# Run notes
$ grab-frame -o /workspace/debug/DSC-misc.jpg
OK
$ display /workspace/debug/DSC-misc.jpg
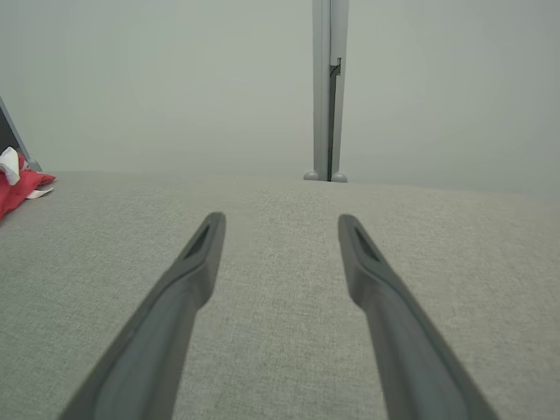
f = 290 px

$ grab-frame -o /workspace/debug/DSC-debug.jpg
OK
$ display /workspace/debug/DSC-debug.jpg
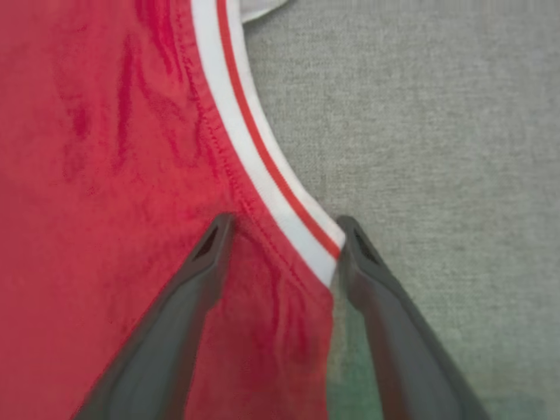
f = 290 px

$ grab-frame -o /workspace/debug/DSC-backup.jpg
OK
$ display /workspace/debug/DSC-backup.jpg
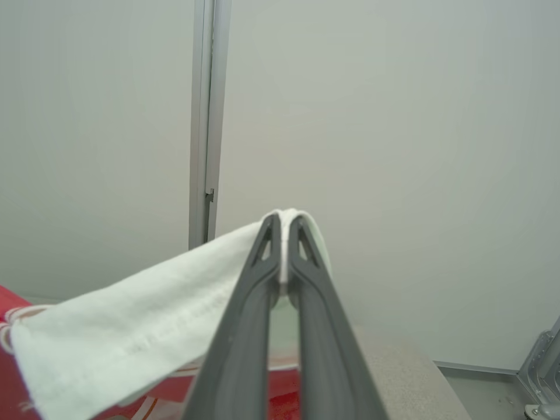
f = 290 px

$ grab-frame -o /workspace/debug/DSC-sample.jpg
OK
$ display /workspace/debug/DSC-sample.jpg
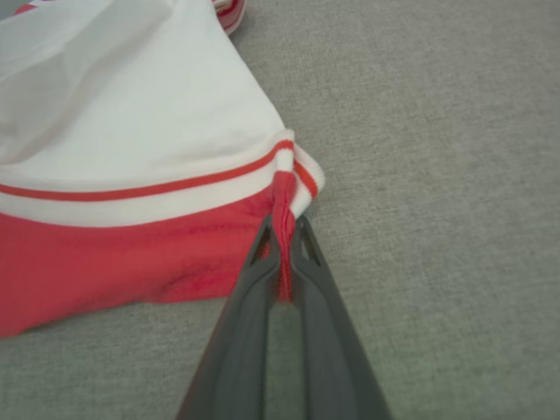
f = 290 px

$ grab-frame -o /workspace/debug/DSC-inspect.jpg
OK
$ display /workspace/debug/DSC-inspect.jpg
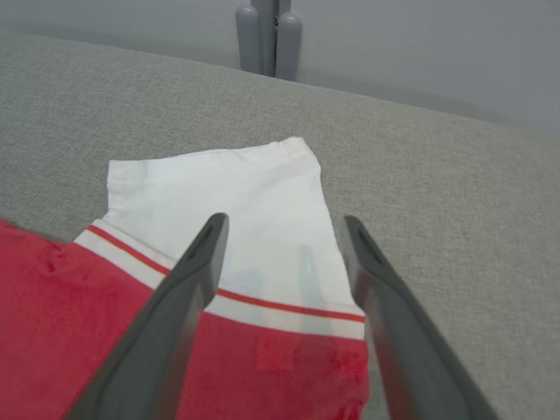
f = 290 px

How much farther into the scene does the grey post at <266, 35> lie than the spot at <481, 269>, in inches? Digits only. 12.0
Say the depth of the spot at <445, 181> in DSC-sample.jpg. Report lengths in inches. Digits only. 4.4
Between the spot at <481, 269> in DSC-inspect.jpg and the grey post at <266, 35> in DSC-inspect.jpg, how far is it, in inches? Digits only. 18.7
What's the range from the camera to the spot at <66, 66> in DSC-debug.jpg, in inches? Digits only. 4.5
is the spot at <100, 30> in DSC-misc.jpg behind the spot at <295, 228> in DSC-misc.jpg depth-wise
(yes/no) yes
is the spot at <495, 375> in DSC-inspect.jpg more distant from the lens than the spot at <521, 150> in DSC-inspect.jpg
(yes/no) no
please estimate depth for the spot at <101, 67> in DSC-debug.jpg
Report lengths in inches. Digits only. 4.4
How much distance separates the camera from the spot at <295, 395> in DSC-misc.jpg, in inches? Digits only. 6.7
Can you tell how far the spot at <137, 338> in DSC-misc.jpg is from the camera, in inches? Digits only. 2.4
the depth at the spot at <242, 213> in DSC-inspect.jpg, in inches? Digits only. 7.0
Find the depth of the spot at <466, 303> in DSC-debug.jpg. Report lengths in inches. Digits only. 3.5
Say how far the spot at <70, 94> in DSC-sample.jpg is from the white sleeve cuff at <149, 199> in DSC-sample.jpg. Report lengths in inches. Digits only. 2.8
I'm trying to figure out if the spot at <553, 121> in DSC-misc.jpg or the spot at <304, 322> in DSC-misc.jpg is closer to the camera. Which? spot at <304, 322> in DSC-misc.jpg
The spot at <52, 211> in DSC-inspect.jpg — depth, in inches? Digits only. 6.9
